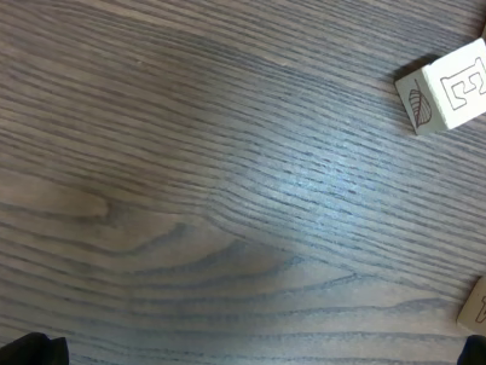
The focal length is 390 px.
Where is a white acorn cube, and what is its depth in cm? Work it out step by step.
Position in the image: (451, 91)
Edges: (437, 61), (467, 121)
Size in the image = √((467 - 437)² + (121 - 61)²) = 67 px
Actual size ≈ 3.0 cm
Depth = focal length · actual size / size in the image = 390 · 3.0 / 67 = 17.5 cm
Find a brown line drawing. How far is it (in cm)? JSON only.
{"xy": [418, 102], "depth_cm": 18.6}
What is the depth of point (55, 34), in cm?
18.7
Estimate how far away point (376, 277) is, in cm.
20.9
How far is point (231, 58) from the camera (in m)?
0.193
